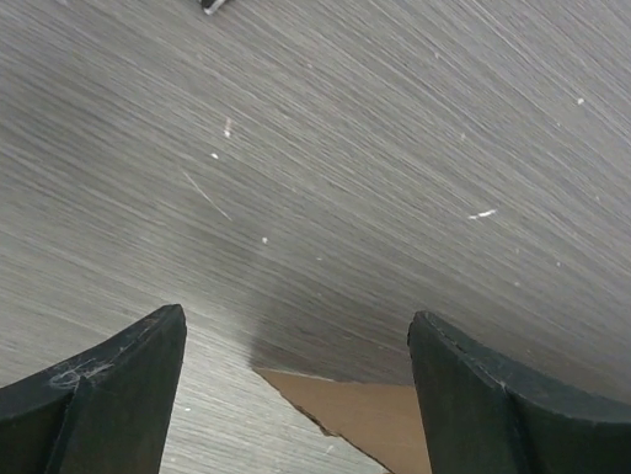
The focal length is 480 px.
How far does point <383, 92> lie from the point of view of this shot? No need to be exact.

That's 0.31 meters.

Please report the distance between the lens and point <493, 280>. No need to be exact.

Approximately 0.35 meters.

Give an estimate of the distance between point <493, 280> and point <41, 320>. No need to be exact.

It comes to 0.29 meters.

